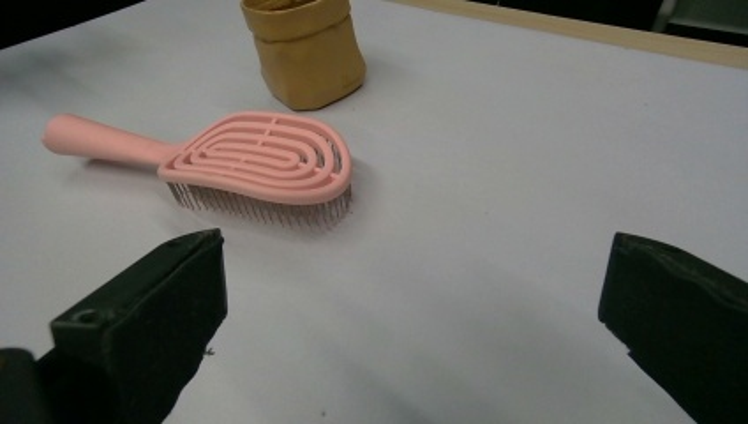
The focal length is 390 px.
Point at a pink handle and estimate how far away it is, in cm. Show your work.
Location: (76, 136)
Edges: (107, 160), (115, 127)
Apparent span = √((115 - 107)² + (160 - 127)²) = 34 px
True span ≈ 2.3 cm
Depth = focal length · true span / apparent span = 390 · 2.3 / 34 = 26.4 cm
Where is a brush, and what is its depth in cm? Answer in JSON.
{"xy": [263, 170], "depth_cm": 20.7}
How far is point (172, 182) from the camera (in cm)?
23.1
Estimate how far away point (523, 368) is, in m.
0.157
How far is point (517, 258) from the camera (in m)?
0.193
